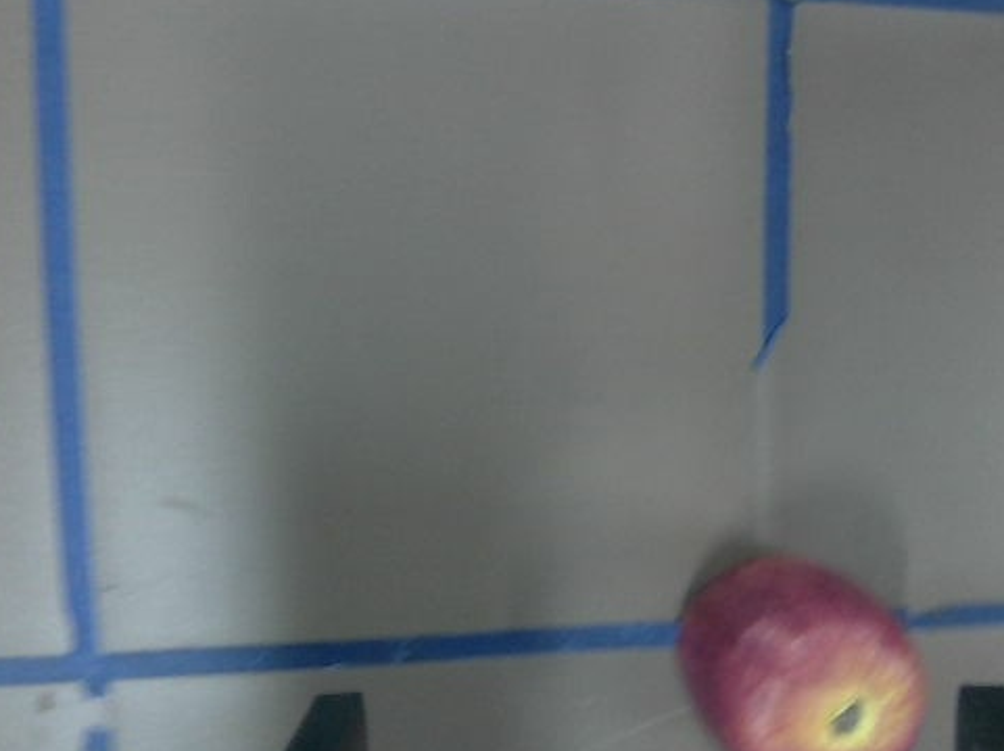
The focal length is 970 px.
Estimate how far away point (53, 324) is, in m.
0.315
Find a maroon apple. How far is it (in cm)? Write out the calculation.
Pixel: (804, 672)
Edges: (719, 736), (889, 613)
Size in the image = √((889 − 719)² + (736 − 613)²) = 210 px
Actual size ≈ 7.0 cm
Distance = focal length × actual size ÷ size in the image = 970 × 7.0 ÷ 210 = 32.3 cm
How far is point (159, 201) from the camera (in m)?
0.317
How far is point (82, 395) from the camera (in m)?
0.318
